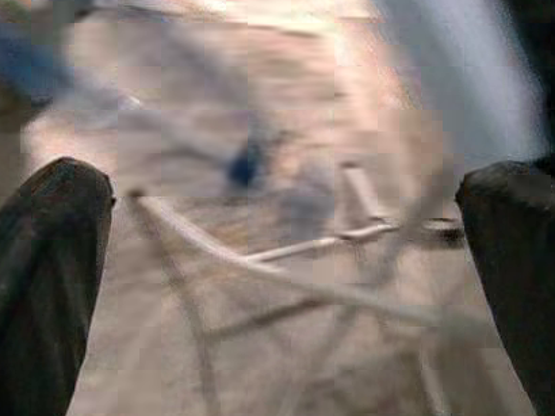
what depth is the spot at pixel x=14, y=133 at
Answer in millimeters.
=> Somewhere near 900 millimeters.
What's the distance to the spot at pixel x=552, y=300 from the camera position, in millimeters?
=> Close to 76 millimeters.
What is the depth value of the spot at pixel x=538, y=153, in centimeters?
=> It's about 34 centimeters away.
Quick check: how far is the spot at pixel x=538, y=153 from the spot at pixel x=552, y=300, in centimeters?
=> Just about 29 centimeters.
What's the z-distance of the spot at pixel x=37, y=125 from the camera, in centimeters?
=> It's 93 centimeters away.
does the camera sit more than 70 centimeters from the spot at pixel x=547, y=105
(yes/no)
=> no
